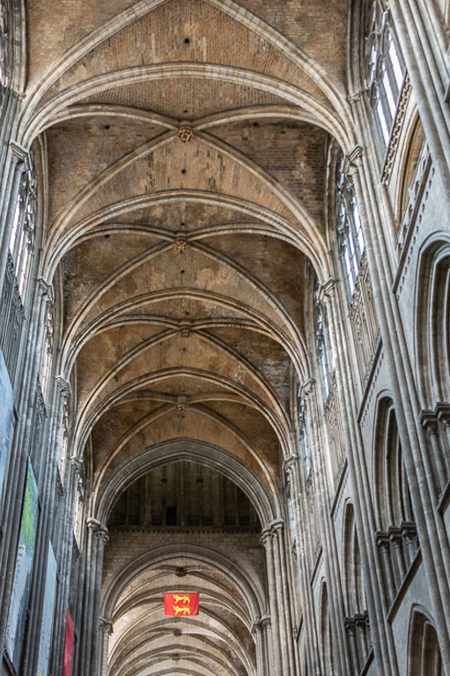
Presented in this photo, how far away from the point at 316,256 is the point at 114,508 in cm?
2104

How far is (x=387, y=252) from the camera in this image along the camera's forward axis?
17.0m

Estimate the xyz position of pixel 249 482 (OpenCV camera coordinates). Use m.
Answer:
(0.97, 5.72, 36.85)

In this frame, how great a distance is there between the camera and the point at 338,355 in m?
21.7

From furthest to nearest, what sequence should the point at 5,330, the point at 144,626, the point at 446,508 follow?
the point at 144,626, the point at 5,330, the point at 446,508

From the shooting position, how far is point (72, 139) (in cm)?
2437

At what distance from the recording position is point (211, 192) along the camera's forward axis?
26098mm

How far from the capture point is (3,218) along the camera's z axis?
17.7m

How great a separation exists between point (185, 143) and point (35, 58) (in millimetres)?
5383

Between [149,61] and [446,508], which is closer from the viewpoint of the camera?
[446,508]

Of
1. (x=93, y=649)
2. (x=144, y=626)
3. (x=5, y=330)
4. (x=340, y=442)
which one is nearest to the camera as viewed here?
(x=5, y=330)

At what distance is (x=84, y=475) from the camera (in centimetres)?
3500

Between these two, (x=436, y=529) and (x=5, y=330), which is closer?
(x=436, y=529)

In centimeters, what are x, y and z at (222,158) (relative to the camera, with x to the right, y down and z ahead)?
(-8, -488, 2529)

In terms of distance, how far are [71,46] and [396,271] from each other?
31.1 feet

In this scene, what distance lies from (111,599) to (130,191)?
19992mm

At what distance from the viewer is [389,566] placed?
17339 mm

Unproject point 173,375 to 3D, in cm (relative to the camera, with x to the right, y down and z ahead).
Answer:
(-190, 135, 3391)

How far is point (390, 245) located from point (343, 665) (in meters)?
9.94

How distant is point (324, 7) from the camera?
69.2 feet

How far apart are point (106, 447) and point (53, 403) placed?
11.1m

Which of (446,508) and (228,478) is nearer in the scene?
(446,508)

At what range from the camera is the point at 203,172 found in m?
25.7
